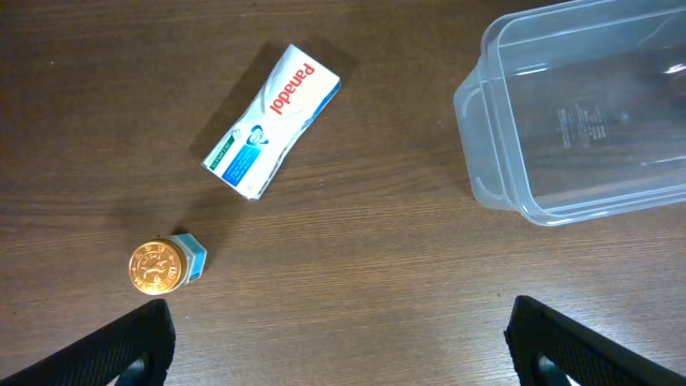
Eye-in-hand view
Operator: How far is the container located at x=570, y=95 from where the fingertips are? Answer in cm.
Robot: ~32.1 cm
